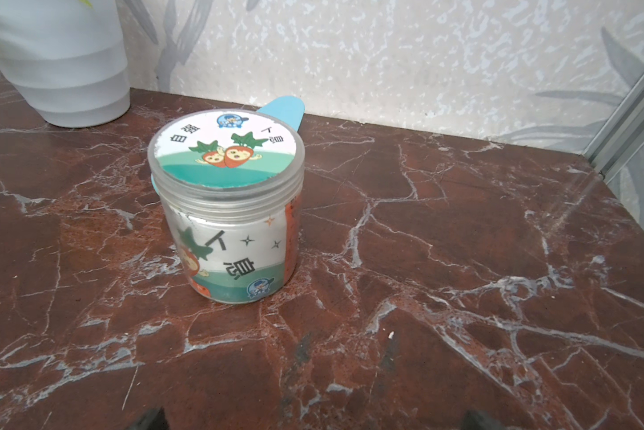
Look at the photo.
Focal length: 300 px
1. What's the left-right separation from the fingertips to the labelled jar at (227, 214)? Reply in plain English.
Best guess: 3.9 cm left.
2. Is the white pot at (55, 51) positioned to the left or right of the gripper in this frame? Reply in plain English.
Left, as far as I can tell.
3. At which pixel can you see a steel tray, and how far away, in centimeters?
I can't tell, because I don't see any steel tray.
